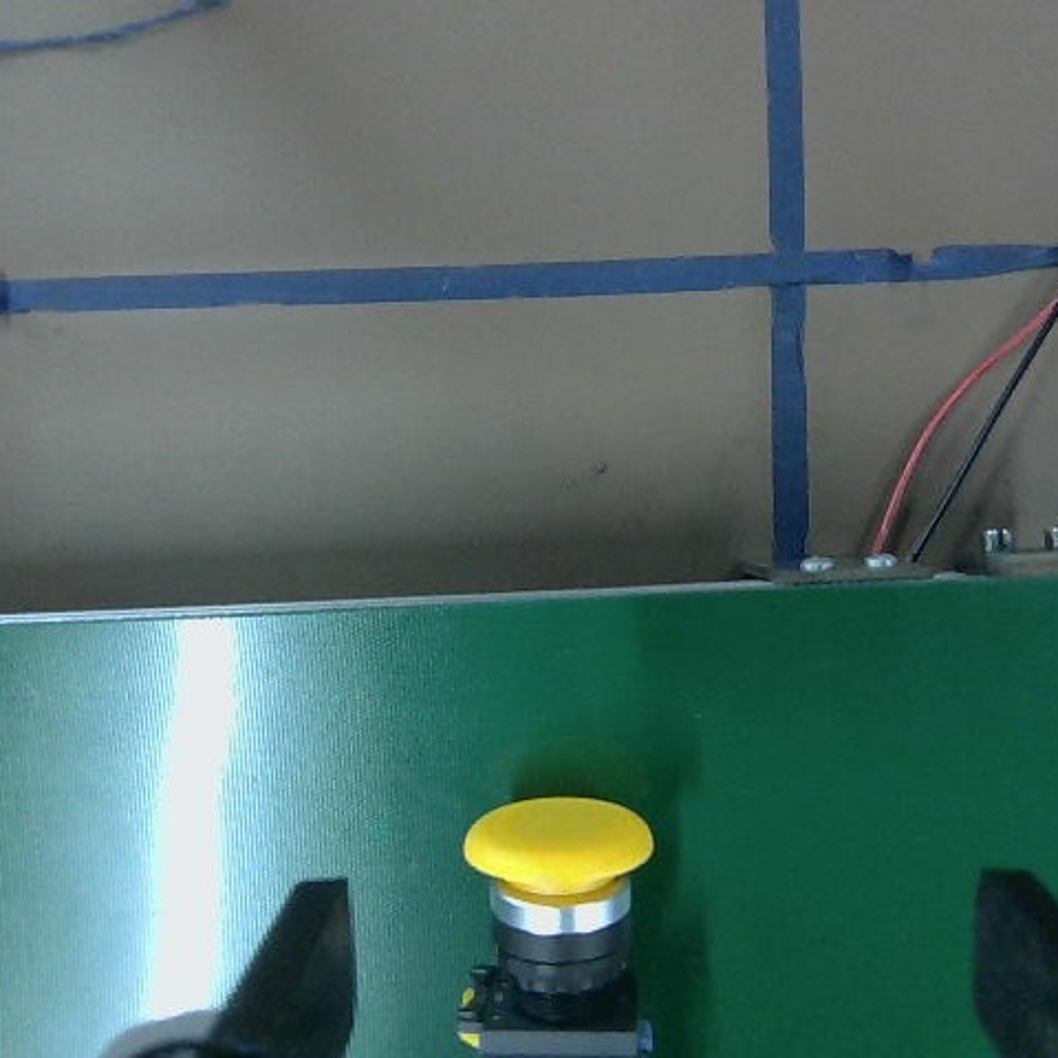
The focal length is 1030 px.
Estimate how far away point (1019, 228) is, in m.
0.295
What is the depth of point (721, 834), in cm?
23.2
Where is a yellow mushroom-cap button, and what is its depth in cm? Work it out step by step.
Location: (556, 847)
Edge pixels: (466, 847), (653, 847)
Span in pixels = 653 - 466 = 187 px
Actual span ≈ 4.1 cm
Depth = focal length × actual span / span in pixels = 1030 × 4.1 / 187 = 22.6 cm
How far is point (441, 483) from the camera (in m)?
0.302
